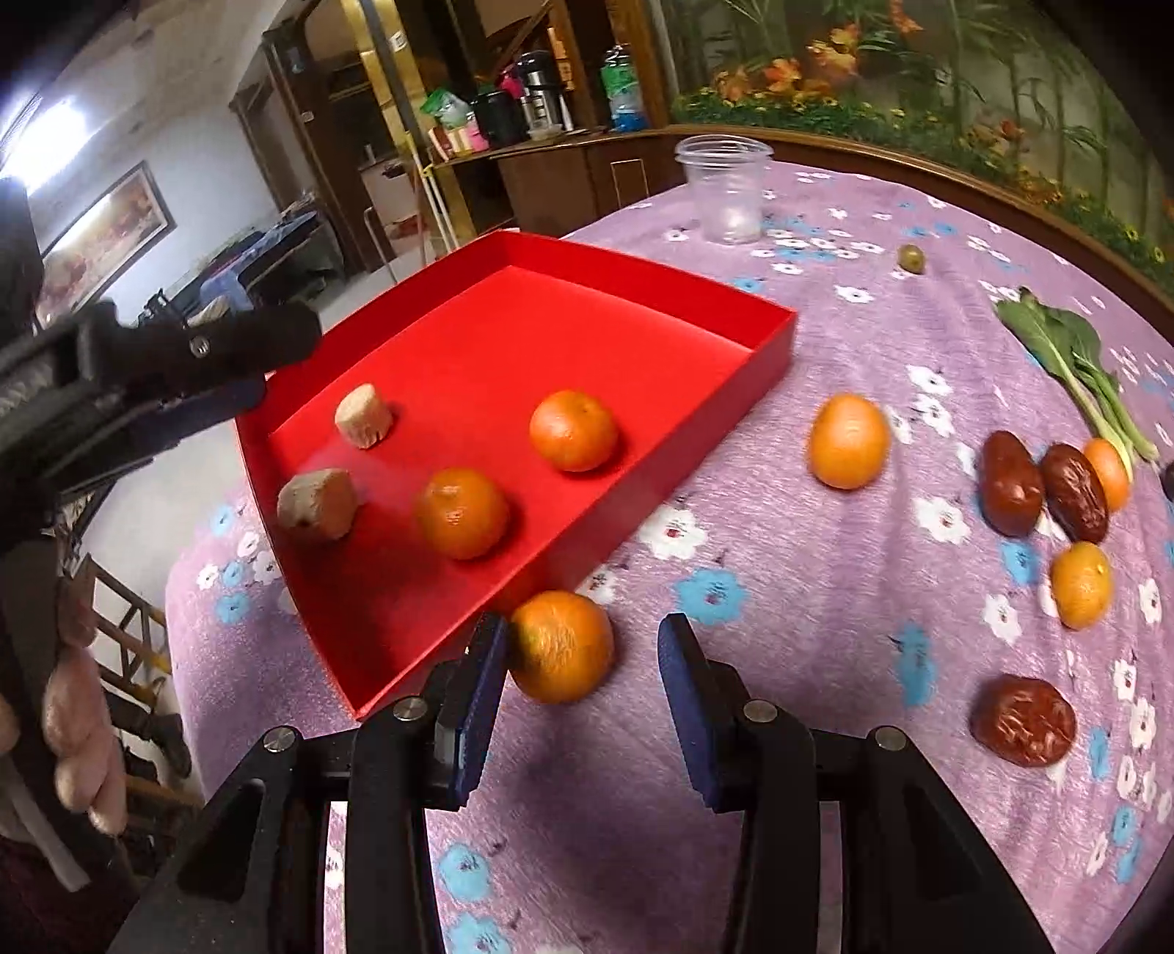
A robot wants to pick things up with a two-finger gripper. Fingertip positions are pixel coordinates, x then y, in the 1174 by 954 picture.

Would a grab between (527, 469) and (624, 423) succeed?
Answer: Yes

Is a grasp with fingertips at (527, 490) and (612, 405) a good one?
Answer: Yes

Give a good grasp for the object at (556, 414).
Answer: [[512, 467], [641, 431]]

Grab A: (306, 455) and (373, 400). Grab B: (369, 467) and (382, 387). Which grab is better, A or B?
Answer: B

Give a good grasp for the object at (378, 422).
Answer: [[332, 454], [405, 398]]

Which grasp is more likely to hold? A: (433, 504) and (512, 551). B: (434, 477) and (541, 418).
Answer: A

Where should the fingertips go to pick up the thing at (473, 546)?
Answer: [[412, 567], [529, 486]]

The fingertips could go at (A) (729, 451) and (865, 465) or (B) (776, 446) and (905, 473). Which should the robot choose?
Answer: B

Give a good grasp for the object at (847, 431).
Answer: [[782, 434], [903, 487]]

